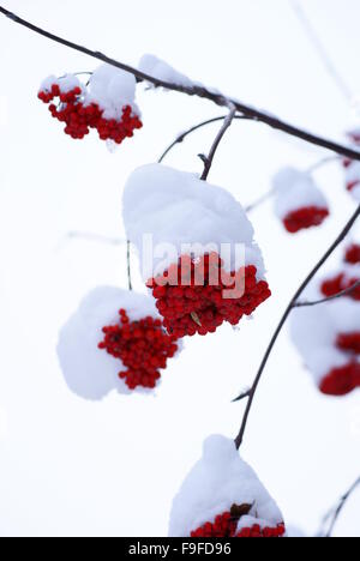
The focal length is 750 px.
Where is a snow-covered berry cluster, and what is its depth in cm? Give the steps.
Pixel: (193, 249)
Edge pixels: (147, 166), (234, 324)
Apparent size = √((234 − 147)² + (324 − 166)²) = 180 px
Real size ≈ 11.4 cm
Distance = focal length × real size ÷ apparent size = 750 × 11.4 ÷ 180 = 47.5 cm
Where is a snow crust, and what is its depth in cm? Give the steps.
Pixel: (185, 219)
Edge pixels: (124, 197), (261, 252)
Apparent size = √((261 − 124)² + (252 − 197)²) = 148 px
Real size ≈ 9.7 cm
Distance = focal length × real size ÷ apparent size = 750 × 9.7 ÷ 148 = 49.2 cm
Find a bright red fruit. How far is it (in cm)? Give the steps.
Pixel: (205, 295)
Edge pixels: (157, 300), (269, 289)
Apparent size = √((269 − 157)² + (300 − 289)²) = 113 px
Real size ≈ 7.0 cm
Distance = focal length × real size ÷ apparent size = 750 × 7.0 ÷ 113 = 46.5 cm
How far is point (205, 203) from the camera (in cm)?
49.4
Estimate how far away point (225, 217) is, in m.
0.491
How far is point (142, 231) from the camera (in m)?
0.489
